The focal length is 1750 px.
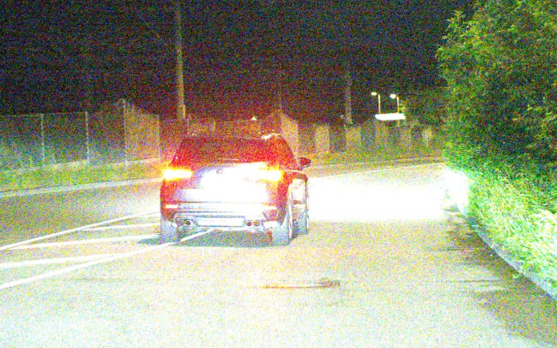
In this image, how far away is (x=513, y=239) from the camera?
864 inches

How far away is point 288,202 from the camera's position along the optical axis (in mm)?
22992

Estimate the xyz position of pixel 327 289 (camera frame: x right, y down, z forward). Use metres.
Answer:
(0.50, 1.17, 17.90)

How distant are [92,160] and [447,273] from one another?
3519 centimetres

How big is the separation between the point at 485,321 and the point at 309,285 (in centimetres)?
373

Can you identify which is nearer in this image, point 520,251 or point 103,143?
point 520,251

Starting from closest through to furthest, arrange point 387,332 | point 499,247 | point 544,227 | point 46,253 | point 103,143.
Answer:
point 387,332, point 544,227, point 46,253, point 499,247, point 103,143

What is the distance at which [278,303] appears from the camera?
16.2 m

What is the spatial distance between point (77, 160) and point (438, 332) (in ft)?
131

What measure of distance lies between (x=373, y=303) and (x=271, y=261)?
206 inches

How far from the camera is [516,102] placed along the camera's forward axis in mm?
28199

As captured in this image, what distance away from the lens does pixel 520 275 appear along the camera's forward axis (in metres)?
19.6

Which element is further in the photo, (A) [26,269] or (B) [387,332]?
(A) [26,269]

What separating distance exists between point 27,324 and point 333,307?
3.00 m

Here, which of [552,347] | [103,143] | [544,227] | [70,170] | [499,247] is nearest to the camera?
[552,347]

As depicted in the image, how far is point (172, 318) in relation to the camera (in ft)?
48.9

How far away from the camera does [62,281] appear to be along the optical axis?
1835cm

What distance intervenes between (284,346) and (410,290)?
15.8ft

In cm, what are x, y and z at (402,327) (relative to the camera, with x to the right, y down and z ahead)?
(101, 124, 1428)

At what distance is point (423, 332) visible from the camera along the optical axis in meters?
14.0

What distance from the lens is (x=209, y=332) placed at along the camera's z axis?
1371cm

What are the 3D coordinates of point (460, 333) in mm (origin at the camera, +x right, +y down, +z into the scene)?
(1443, 1260, 13937)

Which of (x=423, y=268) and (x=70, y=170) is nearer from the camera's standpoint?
(x=423, y=268)
